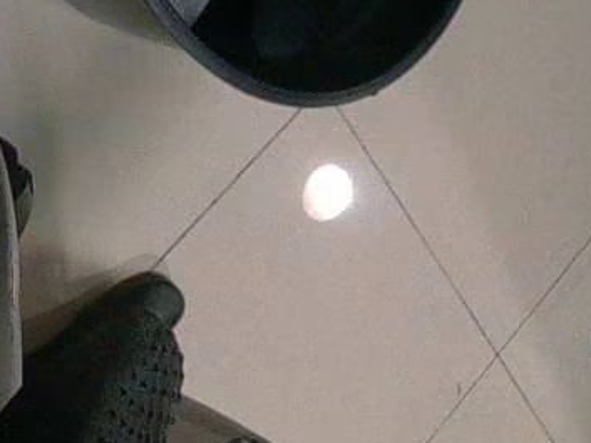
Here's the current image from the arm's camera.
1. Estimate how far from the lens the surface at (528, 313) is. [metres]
I'd say 1.022 metres.
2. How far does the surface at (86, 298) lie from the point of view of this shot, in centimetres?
The camera is 62.2 centimetres from the surface at (86, 298).
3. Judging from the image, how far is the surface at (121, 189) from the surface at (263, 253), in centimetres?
Best guess: 16.8 centimetres.
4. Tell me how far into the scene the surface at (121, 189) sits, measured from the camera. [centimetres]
Roughly 60.8 centimetres.
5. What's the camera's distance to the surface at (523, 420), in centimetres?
The surface at (523, 420) sits about 113.7 centimetres away.
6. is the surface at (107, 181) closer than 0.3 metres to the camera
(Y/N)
N
